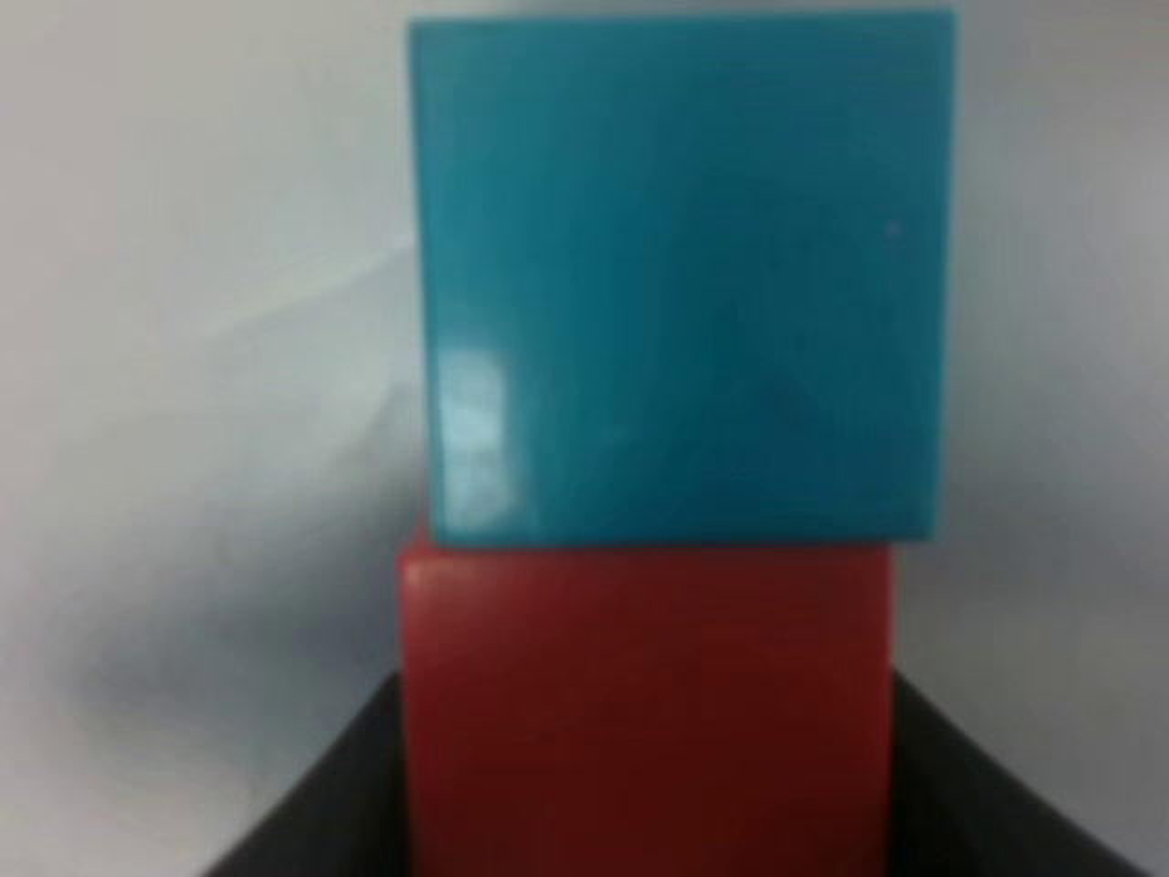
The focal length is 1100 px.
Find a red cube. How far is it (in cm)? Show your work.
Location: (640, 713)
Opposite edges: (406, 707), (890, 707)
Span in pixels = 890 - 406 = 484 px
Real span ≈ 4.2 cm
Distance = focal length * real span / span in pixels = 1100 * 4.2 / 484 = 9.5 cm
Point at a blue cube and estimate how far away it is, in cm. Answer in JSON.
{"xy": [684, 214], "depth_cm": 8.3}
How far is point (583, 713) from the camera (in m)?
0.09
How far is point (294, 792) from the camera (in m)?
0.09
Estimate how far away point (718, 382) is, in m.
0.09
